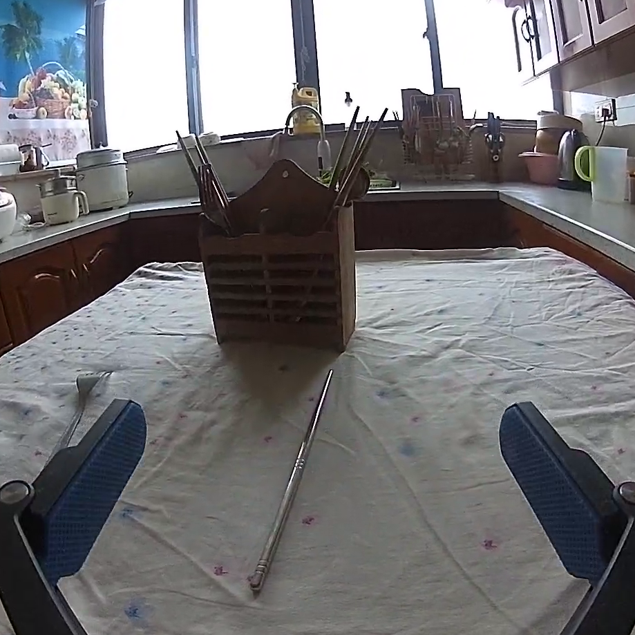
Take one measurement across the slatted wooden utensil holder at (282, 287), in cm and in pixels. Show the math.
Physical span ~ 19.3 cm
Edges: (277, 162), (277, 342)
Span in the image = 342 - 162 = 180 px
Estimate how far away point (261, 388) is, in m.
0.350
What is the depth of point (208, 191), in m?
0.442
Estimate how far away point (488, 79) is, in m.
1.900
